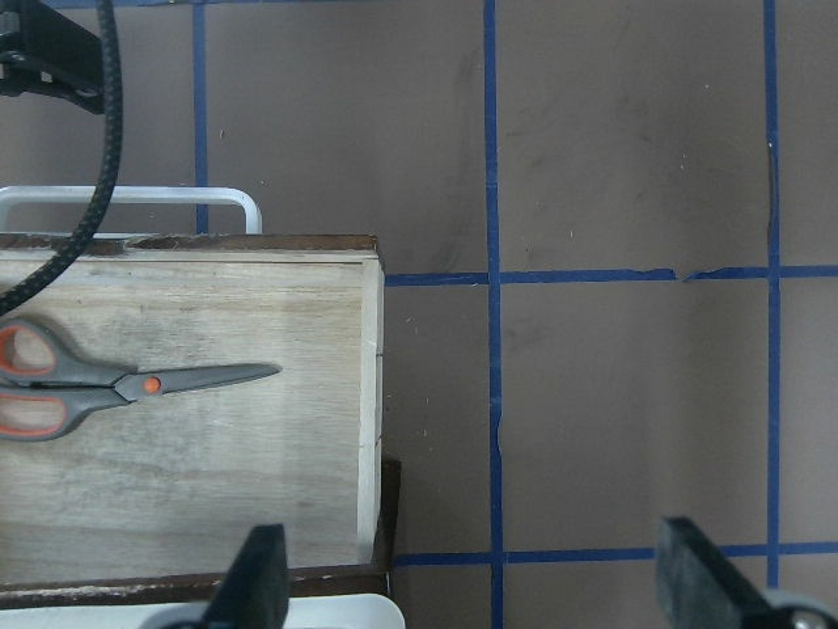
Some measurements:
The sideways correction needed to align the end effector with the handle at (33,416) is 10.4 inches left.
Depth-wise, along the approach, the handle at (33,416) lies in front of the fingers by 8.9 inches.
